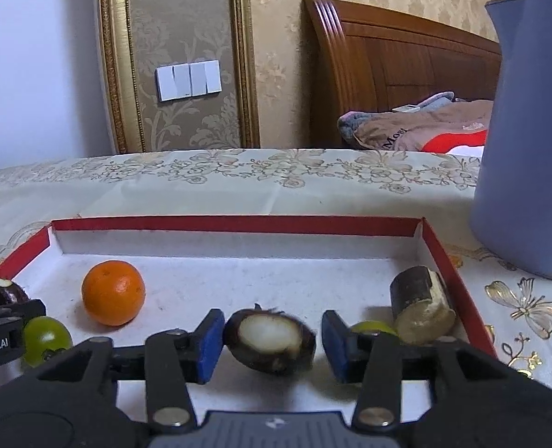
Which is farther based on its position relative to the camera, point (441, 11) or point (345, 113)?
point (441, 11)

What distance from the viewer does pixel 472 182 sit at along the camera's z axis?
15.07 inches

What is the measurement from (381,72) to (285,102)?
0.38 metres

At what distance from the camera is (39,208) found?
14.88 inches

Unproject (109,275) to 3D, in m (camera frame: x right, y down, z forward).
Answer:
(-0.102, 0.031, 0.194)

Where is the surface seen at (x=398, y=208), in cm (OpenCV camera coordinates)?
(12.0, -1.5, 32.9)

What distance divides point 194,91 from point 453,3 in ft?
4.94

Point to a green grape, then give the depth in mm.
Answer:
[45,340], 153 mm

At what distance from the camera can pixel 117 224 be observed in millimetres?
262

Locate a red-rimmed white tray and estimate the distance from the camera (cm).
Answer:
(237, 223), 25.3 cm

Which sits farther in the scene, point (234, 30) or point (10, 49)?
point (234, 30)

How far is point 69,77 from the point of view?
0.72 metres

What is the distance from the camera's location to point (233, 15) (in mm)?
822

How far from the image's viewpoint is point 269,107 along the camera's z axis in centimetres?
103.3

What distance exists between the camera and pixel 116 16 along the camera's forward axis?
64.7 centimetres

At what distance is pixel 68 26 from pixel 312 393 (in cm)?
94.7

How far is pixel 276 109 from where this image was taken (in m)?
1.05

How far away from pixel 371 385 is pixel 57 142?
943 mm
